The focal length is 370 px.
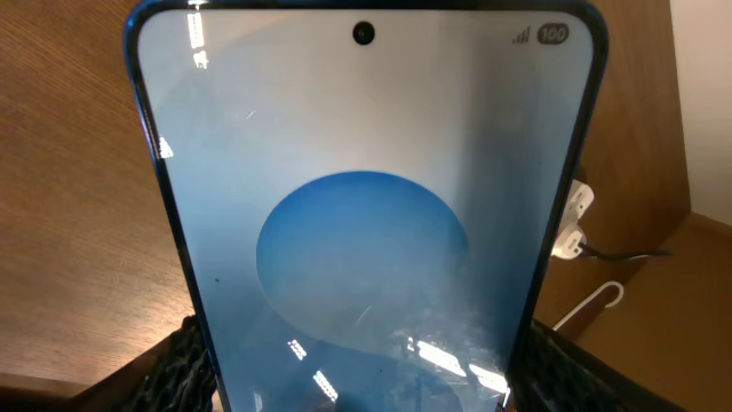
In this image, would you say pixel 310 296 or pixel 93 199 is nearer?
pixel 310 296

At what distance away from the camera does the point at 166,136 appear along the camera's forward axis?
0.07 meters

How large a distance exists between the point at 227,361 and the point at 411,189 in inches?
2.40

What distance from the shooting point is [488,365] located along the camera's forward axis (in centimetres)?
8.9

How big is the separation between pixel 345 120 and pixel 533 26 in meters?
0.04

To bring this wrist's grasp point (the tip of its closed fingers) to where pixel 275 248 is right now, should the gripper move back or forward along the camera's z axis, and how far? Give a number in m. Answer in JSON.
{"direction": "back", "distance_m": 0.018}

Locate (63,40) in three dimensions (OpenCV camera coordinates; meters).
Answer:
(-0.183, -0.100, 0.221)

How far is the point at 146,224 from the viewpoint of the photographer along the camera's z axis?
0.29 m

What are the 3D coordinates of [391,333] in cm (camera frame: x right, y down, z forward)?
(0.6, 2.9, 8.6)

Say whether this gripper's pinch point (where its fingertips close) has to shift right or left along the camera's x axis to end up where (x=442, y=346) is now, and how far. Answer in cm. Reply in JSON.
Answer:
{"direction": "right", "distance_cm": 1.9}

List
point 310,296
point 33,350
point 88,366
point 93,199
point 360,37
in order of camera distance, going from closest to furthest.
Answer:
1. point 360,37
2. point 310,296
3. point 93,199
4. point 33,350
5. point 88,366

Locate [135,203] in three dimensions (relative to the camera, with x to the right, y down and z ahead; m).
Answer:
(-0.175, -0.003, 0.280)

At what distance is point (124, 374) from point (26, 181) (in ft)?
0.85

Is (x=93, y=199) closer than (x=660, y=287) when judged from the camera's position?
Yes

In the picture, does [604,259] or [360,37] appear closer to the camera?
[360,37]

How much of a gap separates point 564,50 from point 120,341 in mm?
389

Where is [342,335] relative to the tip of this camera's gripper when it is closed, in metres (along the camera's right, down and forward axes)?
(-0.005, -0.004, -0.009)

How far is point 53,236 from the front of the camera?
0.26 meters

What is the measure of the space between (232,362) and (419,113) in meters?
0.07

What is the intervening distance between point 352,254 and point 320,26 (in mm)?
43

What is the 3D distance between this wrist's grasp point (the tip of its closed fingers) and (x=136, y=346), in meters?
0.33

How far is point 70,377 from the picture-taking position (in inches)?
12.43

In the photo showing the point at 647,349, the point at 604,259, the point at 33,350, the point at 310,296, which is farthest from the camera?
the point at 647,349

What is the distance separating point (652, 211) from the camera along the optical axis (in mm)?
718

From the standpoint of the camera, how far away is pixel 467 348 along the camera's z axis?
0.09 meters

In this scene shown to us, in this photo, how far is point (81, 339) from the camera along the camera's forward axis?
30.6 cm

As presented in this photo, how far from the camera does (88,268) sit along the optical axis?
0.931 feet
